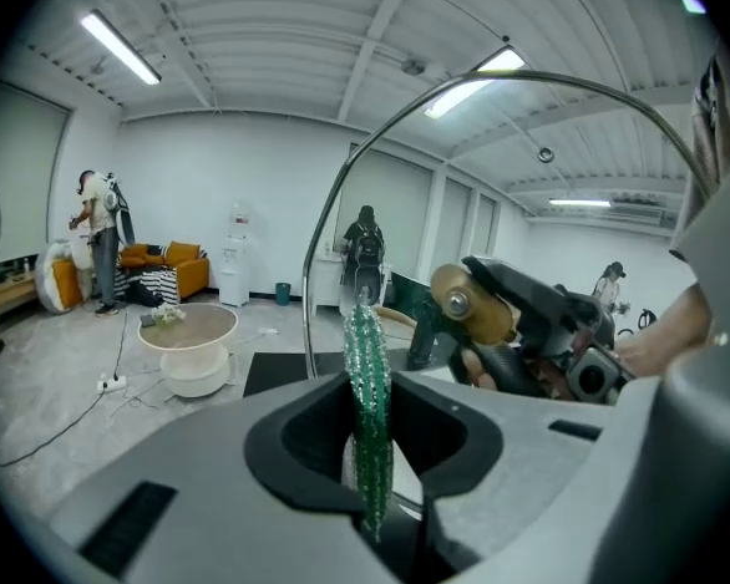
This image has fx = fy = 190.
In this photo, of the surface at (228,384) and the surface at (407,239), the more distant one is the surface at (407,239).
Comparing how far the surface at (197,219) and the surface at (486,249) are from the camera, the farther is the surface at (486,249).
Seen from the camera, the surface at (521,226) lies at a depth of 3.70 m.
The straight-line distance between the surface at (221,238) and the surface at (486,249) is 4.99 m.
